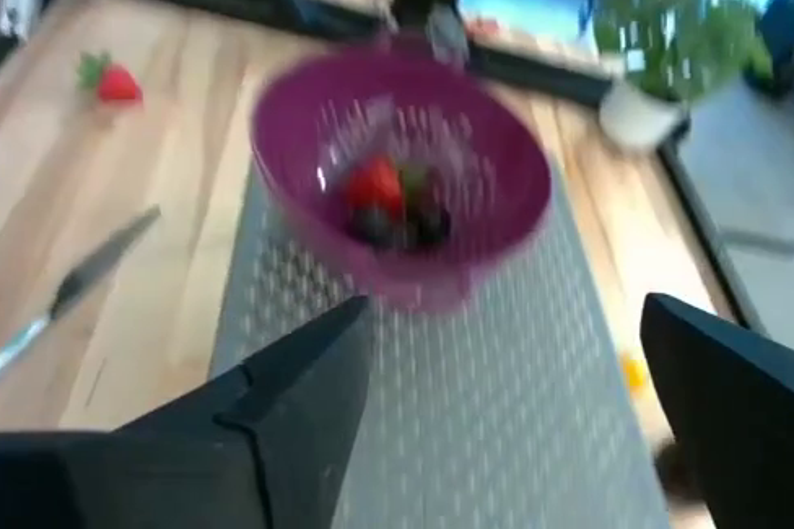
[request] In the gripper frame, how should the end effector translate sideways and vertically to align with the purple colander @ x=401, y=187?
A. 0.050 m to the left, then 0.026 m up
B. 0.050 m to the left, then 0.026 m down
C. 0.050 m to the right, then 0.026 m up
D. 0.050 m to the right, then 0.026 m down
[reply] B.
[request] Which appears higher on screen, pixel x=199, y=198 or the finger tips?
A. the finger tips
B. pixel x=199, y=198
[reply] B.
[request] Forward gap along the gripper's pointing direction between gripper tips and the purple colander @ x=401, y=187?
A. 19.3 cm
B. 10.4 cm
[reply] A.
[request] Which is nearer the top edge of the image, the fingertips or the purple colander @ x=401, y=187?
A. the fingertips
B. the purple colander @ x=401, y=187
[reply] B.
